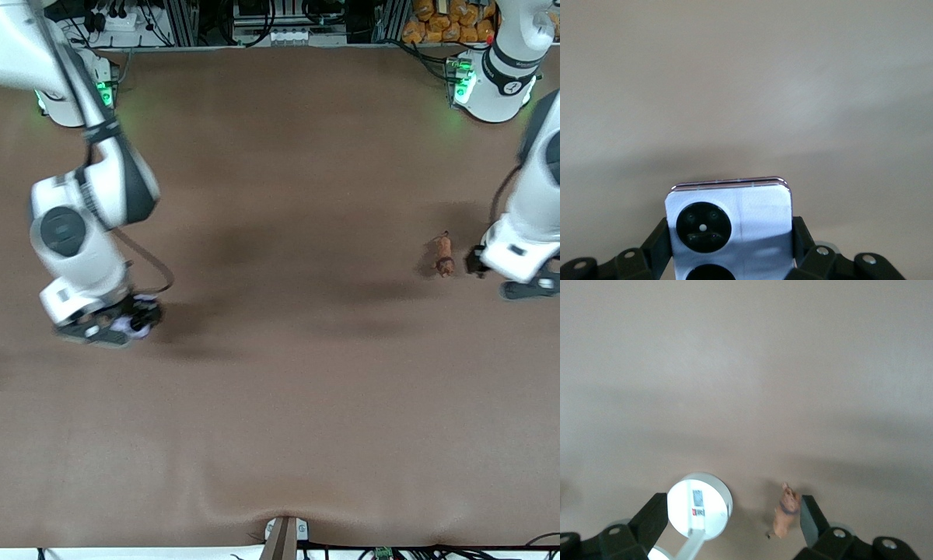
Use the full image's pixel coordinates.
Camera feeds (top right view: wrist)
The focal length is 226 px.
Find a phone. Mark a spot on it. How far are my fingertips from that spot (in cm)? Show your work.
Where the fingertips would meet: at (732, 223), depth: about 16.4 cm
Phone: at (729, 225), depth: about 12.8 cm
Forward = object depth - fingertip depth = 12.8 - 16.4 = -3.6 cm
Right of the fingertips: about 0.0 cm
Down from the fingertips: about -1.2 cm
Straight-line distance = sqrt(forward^2 + right^2 + down^2) = sqrt((-3.6)^2 + 0.0^2 + (-1.2)^2) = 3.8 cm
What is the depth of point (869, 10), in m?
0.259
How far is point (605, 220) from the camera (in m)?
0.259
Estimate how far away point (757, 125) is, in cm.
26.0
